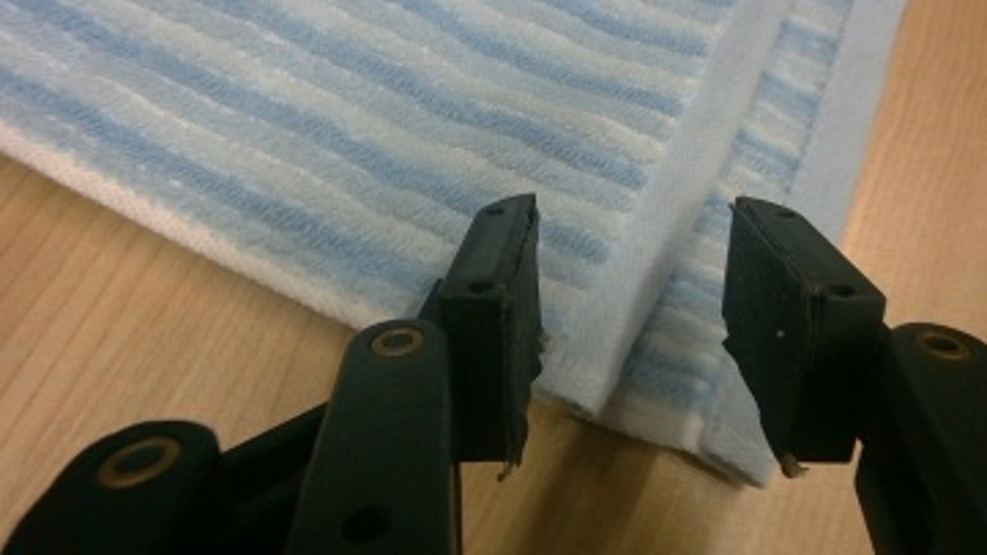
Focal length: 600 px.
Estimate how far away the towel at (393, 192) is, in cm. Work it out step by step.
Physical size ≈ 18.6 cm
Edge pixels: (83, 192), (851, 192)
Apparent size = 851 - 83 = 768 px
Distance from the camera = focal length × physical size / apparent size = 600 × 18.6 / 768 = 14.5 cm
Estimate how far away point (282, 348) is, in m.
0.134
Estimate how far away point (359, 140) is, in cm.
14.6
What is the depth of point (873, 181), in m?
0.161
